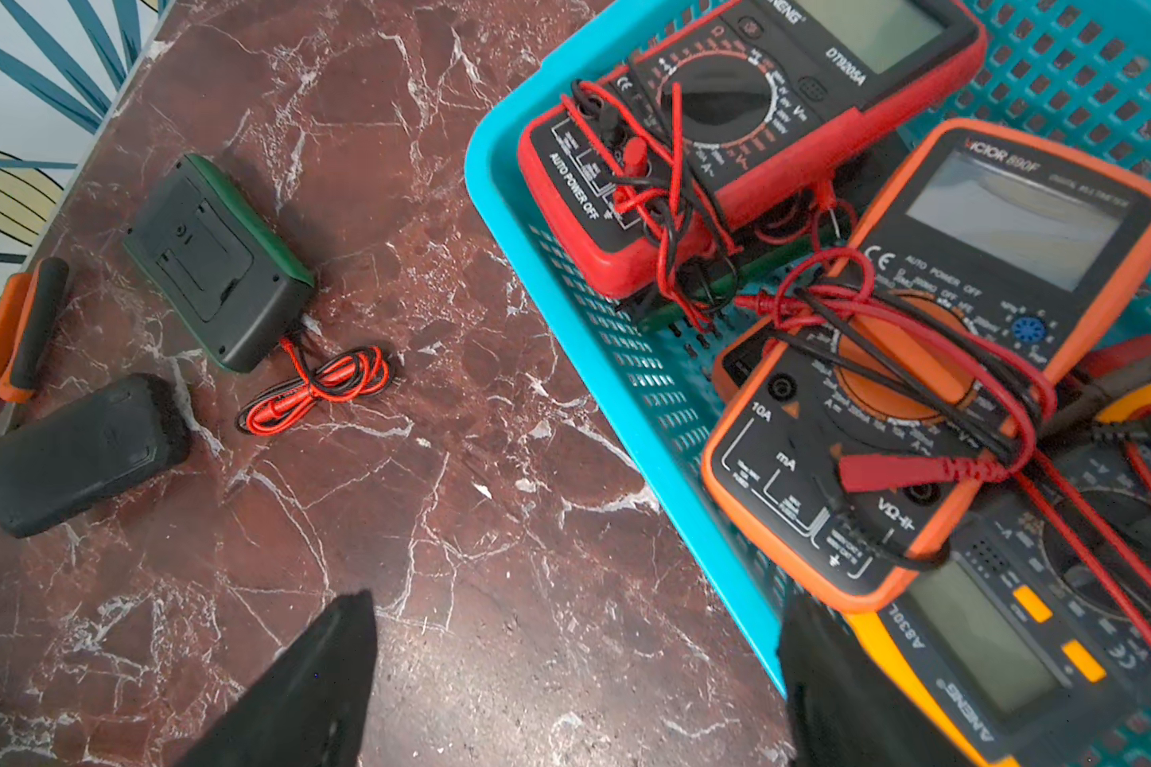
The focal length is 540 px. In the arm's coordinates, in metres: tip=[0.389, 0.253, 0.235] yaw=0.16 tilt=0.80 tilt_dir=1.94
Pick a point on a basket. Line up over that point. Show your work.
Basket: at (643, 10)
Spot straight below the gripper: (652, 542)
Error right in the picture ≈ 0.012 m
Error up in the picture ≈ 0.232 m
Picture right, in the arm's axes = (cos(yaw), sin(yaw)) = (cos(0.16), sin(0.16)) = (0.987, 0.159)
Picture up, in the arm's axes = (-sin(yaw), cos(yaw)) = (-0.159, 0.987)
Move = error right · picture right + error up · picture up = 0.012 · (0.987, 0.159) + 0.232 · (-0.159, 0.987) = (-0.025, 0.231) m
New position = tip + move = (0.389, 0.253) + (-0.025, 0.231) = (0.364, 0.484) m
Distance to move = √((-0.025)² + 0.231²) = 0.232 m
Lined up to begin with (within 0.02 m)? 0.232 ≥ 0.02, so no
